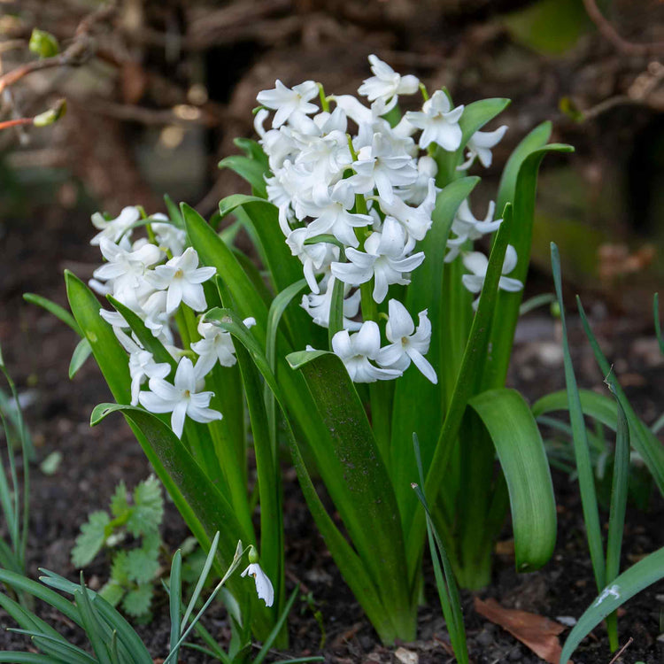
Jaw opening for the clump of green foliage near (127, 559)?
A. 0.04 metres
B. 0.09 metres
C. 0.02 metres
A
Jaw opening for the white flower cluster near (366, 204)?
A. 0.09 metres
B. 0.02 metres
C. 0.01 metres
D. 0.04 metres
A
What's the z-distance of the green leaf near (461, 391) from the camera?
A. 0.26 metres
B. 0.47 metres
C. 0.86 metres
B
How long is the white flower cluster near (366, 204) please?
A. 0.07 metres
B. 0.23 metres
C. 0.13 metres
C
